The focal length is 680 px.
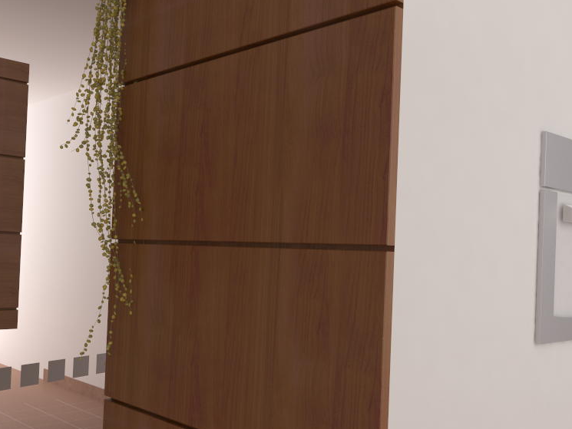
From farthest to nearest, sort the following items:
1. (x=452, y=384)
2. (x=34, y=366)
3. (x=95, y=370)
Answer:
1. (x=95, y=370)
2. (x=34, y=366)
3. (x=452, y=384)

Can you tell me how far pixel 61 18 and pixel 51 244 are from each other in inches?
99.7

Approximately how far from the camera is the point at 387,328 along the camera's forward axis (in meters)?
1.09

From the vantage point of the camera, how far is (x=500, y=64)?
1343 millimetres

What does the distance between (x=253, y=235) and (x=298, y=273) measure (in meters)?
0.15

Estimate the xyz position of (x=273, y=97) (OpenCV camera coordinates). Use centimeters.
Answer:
(-2, -23, 133)

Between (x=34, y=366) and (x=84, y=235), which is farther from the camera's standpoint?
(x=84, y=235)

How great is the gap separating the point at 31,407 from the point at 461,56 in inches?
180

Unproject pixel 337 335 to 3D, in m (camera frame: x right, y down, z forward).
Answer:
(0.09, 0.21, 1.16)

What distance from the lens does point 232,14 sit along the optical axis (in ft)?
4.72

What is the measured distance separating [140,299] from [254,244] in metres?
0.41

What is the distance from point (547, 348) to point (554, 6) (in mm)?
750

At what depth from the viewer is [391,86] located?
1.11 m

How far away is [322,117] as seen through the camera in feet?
4.01

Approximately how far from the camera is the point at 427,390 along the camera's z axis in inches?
45.9

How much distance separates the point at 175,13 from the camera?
63.0 inches

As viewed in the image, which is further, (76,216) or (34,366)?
(76,216)

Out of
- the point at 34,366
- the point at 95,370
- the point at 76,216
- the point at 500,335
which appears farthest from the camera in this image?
the point at 76,216

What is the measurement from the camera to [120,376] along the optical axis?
1.68 meters

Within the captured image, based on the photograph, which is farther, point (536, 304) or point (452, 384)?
point (536, 304)

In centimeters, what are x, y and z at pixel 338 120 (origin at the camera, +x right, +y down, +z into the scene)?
(9, -16, 119)

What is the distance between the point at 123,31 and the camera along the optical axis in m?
1.77

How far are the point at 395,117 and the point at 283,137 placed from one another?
26 cm
